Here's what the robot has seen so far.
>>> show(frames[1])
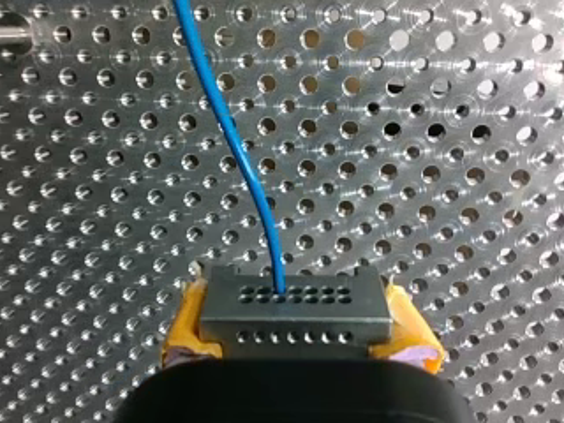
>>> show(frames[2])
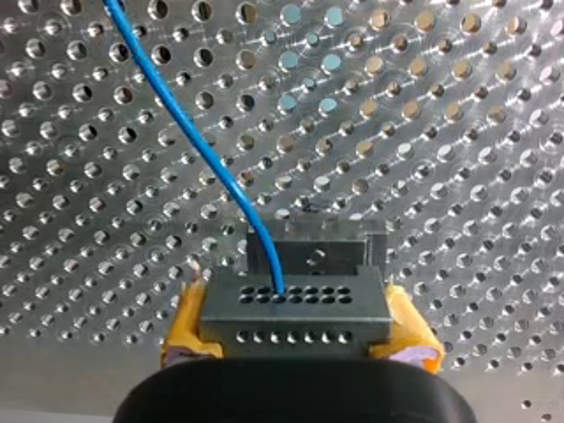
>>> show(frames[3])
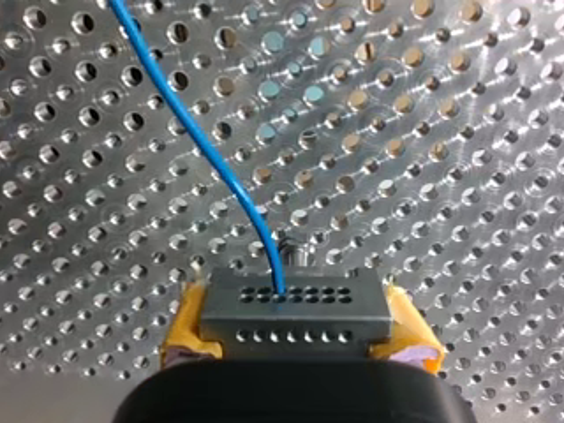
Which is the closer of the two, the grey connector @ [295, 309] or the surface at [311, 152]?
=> grey connector @ [295, 309]
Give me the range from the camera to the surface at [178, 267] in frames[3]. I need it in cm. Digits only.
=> 27.8
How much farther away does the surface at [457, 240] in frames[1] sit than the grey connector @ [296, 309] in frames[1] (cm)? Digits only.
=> 15.0
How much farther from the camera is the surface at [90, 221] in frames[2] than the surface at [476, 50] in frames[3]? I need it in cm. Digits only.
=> 6.8
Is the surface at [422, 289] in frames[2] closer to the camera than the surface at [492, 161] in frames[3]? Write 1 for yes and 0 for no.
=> 0
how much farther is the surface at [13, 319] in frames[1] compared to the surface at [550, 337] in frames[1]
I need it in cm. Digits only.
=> 5.0
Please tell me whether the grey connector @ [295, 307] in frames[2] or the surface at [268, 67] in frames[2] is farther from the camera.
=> surface at [268, 67] in frames[2]
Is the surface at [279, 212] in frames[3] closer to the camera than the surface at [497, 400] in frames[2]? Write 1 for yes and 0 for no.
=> 1
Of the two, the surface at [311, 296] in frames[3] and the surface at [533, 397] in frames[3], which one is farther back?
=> surface at [533, 397] in frames[3]
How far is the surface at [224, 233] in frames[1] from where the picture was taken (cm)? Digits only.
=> 28.3
